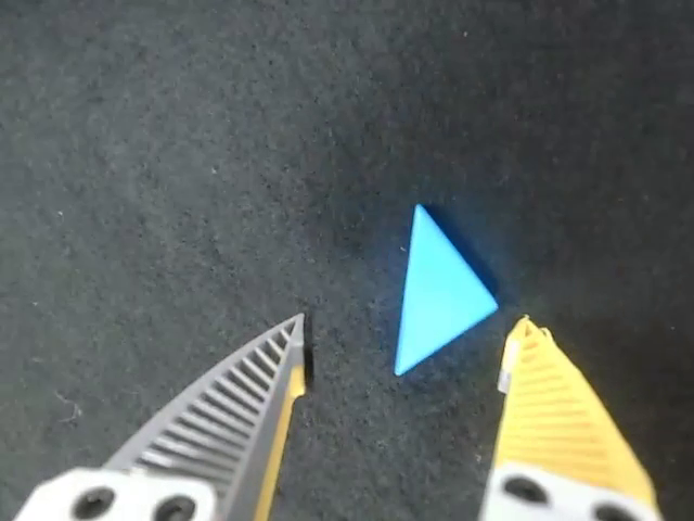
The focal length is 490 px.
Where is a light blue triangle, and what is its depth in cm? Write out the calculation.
Position in the image: (437, 291)
Endpoints: (405, 289), (494, 300)
Apparent size = √((494 − 405)² + (300 − 289)²) = 90 px
Physical size ≈ 2.5 cm
Distance from the camera = focal length × physical size / apparent size = 490 × 2.5 / 90 = 13.6 cm
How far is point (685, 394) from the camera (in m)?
0.136
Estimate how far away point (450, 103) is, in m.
0.135
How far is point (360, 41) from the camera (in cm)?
13.7
